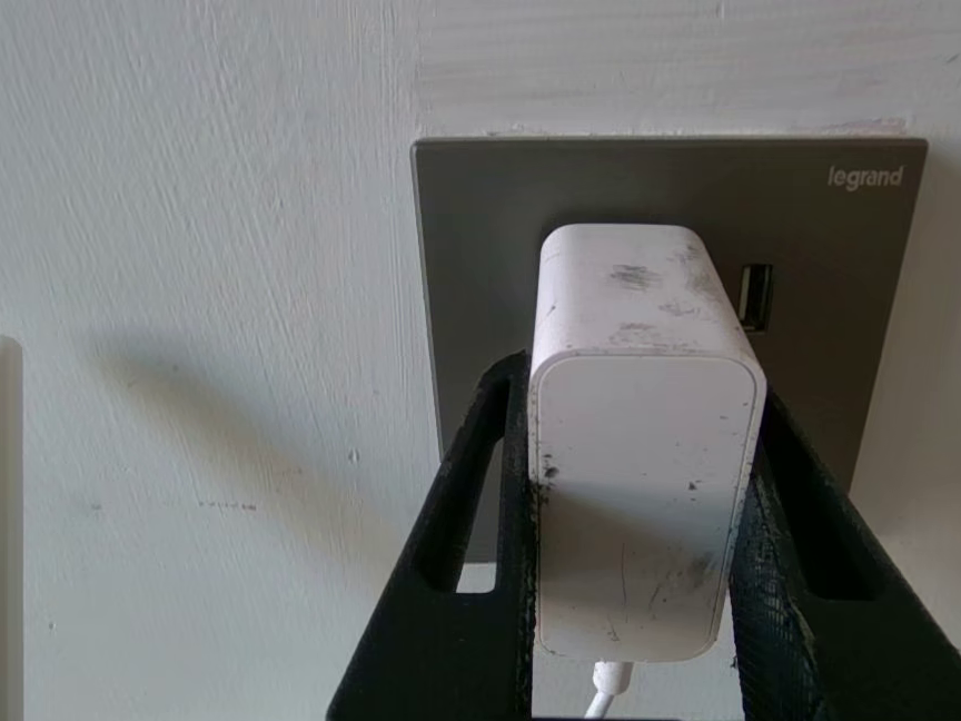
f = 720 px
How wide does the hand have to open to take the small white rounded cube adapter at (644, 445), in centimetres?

Roughly 3.0 cm.

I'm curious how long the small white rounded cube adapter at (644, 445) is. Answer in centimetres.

Roughly 7.3 cm.

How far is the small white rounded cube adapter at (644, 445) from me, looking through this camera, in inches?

Roughly 3.8 in.

